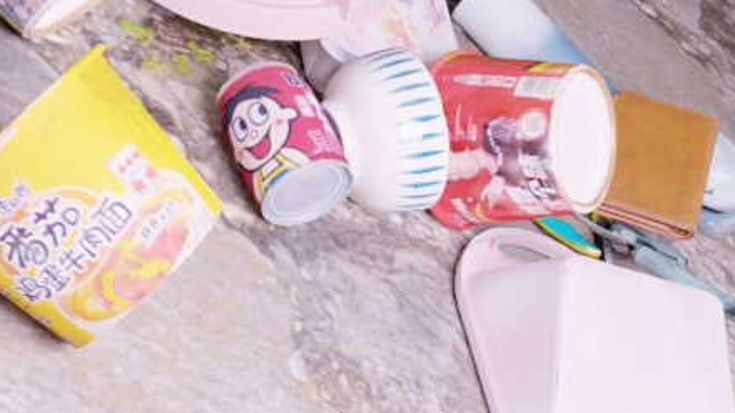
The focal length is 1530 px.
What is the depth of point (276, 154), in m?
0.988
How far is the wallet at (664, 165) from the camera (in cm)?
128.7
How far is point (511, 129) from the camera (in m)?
1.075
